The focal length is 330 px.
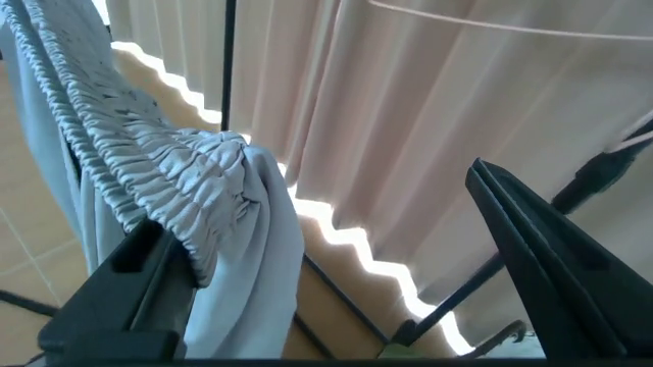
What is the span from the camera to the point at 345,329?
0.993 meters

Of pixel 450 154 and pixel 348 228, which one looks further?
pixel 348 228

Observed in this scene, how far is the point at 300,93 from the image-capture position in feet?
3.440

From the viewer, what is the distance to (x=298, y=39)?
0.946 metres

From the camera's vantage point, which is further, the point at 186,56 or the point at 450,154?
the point at 186,56

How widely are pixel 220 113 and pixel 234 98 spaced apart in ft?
0.480

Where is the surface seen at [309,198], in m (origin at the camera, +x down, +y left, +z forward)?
(0.058, 0.055, 1.265)

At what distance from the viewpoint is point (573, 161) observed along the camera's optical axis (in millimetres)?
691

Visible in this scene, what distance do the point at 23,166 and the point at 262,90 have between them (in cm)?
87.7

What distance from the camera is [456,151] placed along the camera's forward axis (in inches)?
32.99

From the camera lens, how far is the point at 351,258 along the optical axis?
1.156 metres

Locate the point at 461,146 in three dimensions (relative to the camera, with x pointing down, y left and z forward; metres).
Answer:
(-0.092, -0.342, 0.822)

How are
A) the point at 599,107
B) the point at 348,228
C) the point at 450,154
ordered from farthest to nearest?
1. the point at 348,228
2. the point at 450,154
3. the point at 599,107

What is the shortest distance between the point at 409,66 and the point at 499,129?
253mm

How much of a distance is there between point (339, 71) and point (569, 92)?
535mm

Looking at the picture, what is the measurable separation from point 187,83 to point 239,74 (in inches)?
13.22

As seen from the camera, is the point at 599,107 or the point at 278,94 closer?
the point at 599,107

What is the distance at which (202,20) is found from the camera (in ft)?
3.644

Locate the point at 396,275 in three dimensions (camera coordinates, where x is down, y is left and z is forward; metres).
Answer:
(0.316, -0.246, 1.129)

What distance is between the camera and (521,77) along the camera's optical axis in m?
0.666

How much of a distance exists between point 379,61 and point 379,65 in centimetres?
1.0

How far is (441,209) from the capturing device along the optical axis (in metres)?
0.953

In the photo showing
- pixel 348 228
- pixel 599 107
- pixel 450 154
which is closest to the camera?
pixel 599 107
